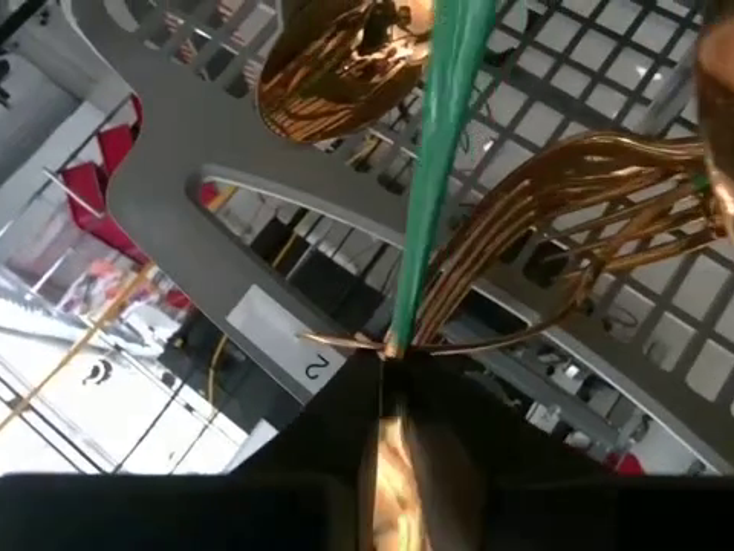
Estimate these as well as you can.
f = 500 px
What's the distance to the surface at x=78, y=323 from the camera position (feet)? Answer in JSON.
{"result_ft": 11.1}

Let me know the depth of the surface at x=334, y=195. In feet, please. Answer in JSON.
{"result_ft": 0.4}

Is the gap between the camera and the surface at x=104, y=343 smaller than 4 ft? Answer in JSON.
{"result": false}

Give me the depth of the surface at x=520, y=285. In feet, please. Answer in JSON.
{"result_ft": 0.4}

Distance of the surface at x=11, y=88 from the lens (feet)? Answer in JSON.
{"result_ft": 11.7}

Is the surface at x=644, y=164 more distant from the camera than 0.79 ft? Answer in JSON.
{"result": false}

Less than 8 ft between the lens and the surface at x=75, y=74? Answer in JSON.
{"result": false}

